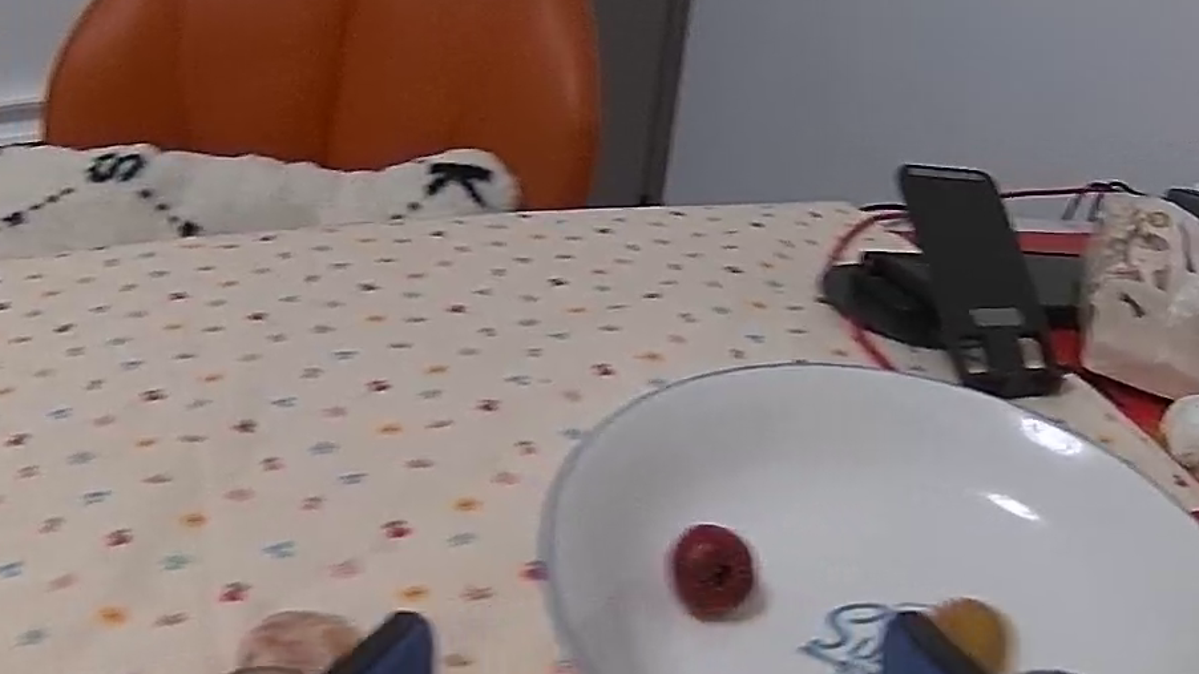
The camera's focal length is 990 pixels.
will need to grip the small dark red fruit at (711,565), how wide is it Roughly 2.3 centimeters.
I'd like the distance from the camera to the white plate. Roughly 32.4 centimeters.
